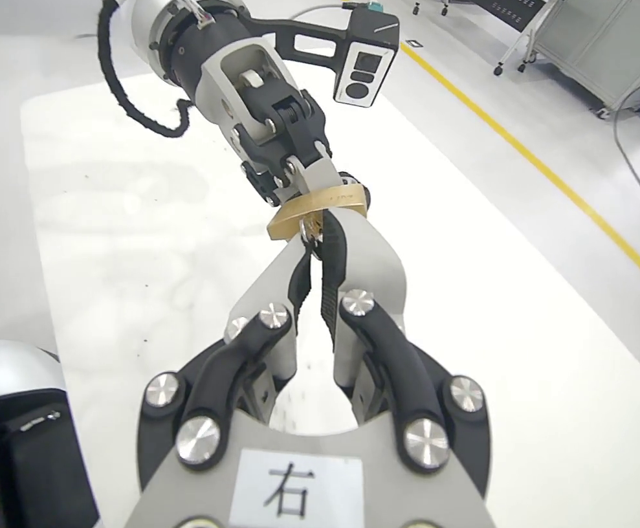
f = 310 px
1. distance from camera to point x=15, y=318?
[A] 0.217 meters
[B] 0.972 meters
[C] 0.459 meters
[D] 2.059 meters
[B] 0.972 meters
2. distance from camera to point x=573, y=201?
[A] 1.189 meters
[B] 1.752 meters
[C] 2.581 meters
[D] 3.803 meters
[B] 1.752 meters
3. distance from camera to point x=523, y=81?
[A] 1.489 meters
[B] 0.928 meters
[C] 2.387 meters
[C] 2.387 meters
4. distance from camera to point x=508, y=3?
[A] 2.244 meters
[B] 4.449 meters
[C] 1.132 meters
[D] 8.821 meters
[A] 2.244 meters
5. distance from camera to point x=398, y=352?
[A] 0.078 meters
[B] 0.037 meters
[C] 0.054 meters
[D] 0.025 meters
[A] 0.078 meters
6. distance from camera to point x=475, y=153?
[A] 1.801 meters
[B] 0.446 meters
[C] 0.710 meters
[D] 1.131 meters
[A] 1.801 meters
